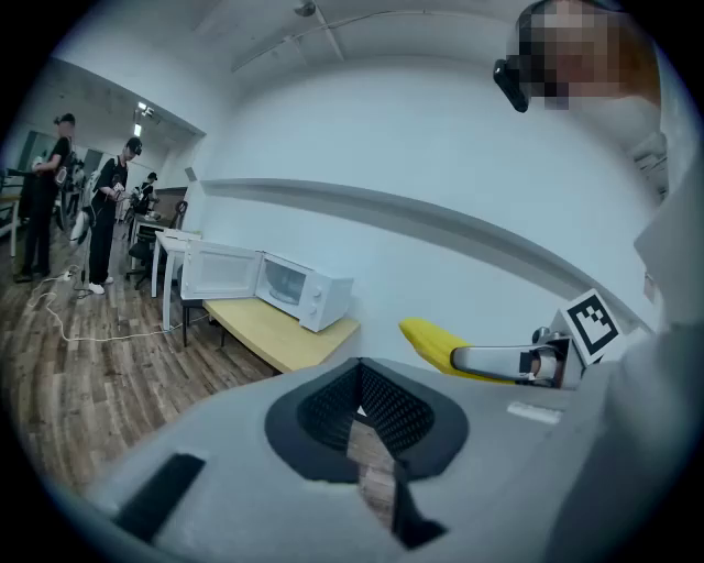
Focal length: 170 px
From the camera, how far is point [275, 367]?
approximately 17.9 inches
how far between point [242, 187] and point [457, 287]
approximately 82.5 inches
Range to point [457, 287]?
approximately 33.5 inches
